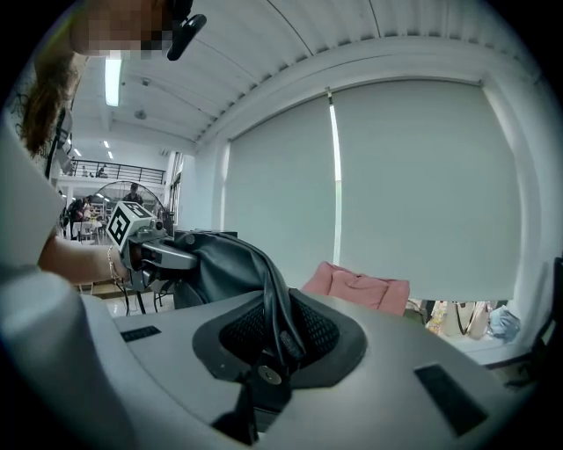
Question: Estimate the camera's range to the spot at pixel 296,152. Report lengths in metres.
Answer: It's about 1.288 metres away.

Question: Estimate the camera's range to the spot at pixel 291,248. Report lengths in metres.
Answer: It's about 1.322 metres away.

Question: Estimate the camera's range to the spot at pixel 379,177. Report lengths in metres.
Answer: It's about 0.856 metres away.

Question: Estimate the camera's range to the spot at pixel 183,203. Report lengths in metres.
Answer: It's about 2.964 metres away.

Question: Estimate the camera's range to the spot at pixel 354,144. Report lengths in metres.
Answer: It's about 0.951 metres away.

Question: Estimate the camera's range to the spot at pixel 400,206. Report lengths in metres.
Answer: It's about 0.771 metres away.

